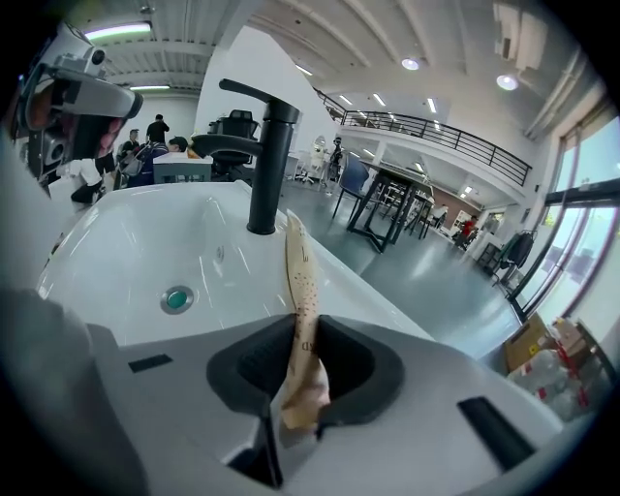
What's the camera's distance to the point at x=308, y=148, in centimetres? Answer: 392.5 centimetres
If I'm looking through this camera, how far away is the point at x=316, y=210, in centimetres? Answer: 193.4 centimetres
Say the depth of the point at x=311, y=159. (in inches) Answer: 158.2 inches
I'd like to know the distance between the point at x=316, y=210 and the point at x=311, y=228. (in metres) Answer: 0.593 metres
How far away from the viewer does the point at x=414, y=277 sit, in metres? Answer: 1.194 metres
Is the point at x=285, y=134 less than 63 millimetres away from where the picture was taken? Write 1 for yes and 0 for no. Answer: 0
